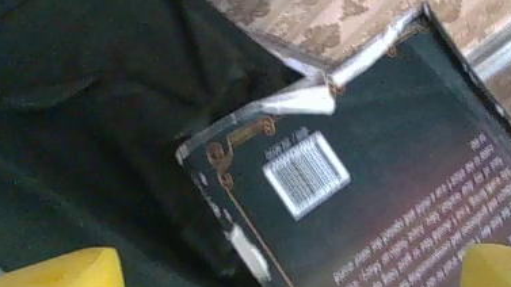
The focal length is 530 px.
Side to side, the width of the barcode @ (307, 176) is about 1.1 inches.
Between the barcode @ (307, 176) and the bag @ (35, 110), the lens is nearest to the barcode.
The segment joining the bag @ (35, 110) and the barcode @ (307, 176) has a length of 7.3 inches.
